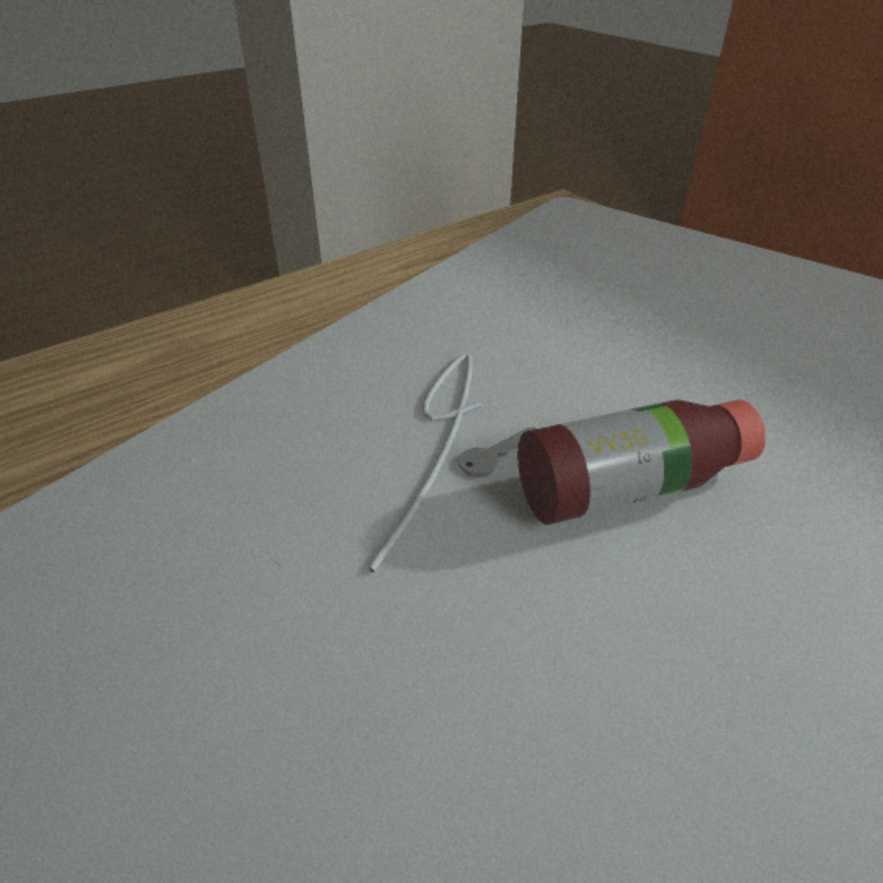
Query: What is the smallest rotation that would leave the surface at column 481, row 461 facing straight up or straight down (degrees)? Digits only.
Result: 0
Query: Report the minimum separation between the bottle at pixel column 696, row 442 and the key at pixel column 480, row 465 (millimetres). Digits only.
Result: 16
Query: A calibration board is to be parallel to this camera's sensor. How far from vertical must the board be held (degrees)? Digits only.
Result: 40
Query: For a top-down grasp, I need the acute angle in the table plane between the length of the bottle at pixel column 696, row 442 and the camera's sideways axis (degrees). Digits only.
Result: 18
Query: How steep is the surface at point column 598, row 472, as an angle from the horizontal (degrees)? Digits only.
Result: 53
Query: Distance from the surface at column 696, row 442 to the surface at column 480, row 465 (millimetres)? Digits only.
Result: 100
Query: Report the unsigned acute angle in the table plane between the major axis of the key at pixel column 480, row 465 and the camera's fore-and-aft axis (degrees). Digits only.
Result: 43
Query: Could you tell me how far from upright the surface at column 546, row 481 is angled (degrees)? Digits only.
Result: 0
